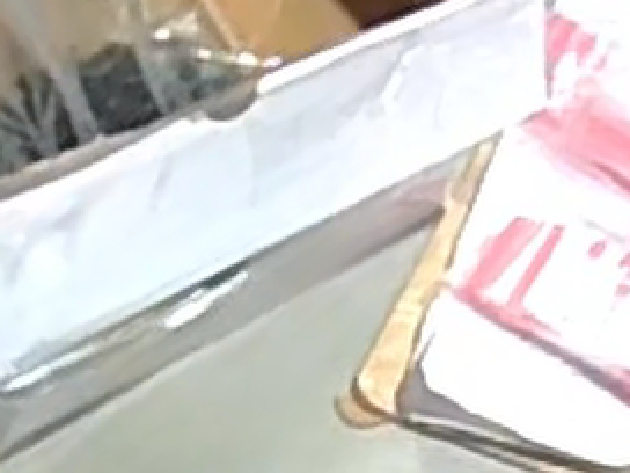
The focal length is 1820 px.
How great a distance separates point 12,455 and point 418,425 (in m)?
0.143

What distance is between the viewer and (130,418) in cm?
64.2

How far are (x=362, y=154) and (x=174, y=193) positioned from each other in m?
0.070

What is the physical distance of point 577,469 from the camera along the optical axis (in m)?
0.633

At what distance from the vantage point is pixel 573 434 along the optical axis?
0.635m

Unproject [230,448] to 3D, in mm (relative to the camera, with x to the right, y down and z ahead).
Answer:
(-30, 74, 637)

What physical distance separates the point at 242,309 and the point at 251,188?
8.6 cm

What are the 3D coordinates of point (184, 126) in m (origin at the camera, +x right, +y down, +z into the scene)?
(-0.041, -0.035, 0.571)

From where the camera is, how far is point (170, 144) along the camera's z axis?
1.871 ft

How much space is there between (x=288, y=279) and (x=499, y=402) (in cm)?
9.7

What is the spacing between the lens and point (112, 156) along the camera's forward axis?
563 millimetres

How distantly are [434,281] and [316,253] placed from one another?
0.152 ft

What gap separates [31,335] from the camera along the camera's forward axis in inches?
22.99

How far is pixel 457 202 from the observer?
707 millimetres

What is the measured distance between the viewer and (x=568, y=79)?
73.2 centimetres

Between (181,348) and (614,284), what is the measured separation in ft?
0.519

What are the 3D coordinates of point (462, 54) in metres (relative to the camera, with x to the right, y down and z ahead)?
(0.049, -0.060, 0.603)

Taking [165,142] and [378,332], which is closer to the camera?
[165,142]

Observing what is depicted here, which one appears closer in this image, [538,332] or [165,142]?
[165,142]

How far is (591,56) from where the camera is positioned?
2.417 ft

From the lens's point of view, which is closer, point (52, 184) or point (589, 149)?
point (52, 184)
